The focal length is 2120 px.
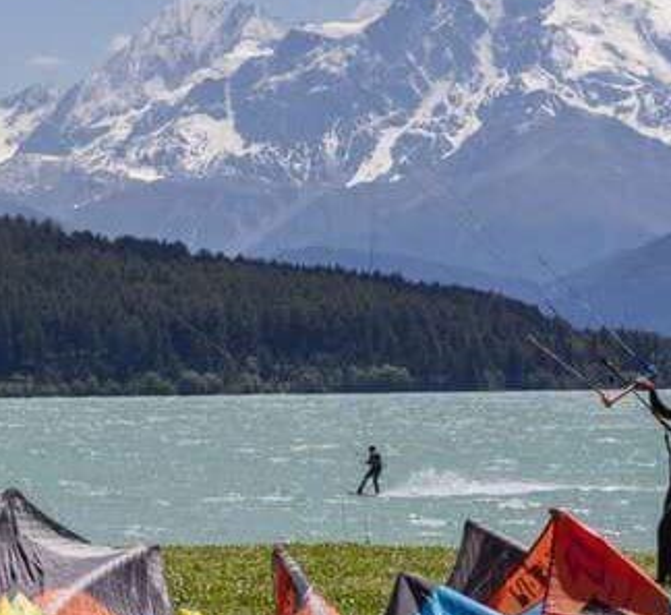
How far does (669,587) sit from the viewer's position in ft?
98.7

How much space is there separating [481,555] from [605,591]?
7.81 feet

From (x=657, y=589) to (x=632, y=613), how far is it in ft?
1.27

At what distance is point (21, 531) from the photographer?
2605cm

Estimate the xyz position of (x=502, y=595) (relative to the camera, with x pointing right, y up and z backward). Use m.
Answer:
(1.91, -3.30, -24.24)

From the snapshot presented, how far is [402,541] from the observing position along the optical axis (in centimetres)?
7958

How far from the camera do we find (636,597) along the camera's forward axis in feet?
74.6

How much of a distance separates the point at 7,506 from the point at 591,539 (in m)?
7.34

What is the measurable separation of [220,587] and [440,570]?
344 cm

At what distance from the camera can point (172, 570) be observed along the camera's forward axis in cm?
3363

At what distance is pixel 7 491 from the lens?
26.4m

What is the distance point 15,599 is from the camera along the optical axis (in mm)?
20301

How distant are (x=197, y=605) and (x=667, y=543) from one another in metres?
6.71

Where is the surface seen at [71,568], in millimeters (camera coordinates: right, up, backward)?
(-3153, -3121, -25603)

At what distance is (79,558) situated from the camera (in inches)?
1018

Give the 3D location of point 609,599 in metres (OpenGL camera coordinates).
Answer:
(3.00, -3.20, -23.12)

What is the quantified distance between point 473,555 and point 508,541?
1.67 feet

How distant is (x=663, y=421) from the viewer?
28135 millimetres
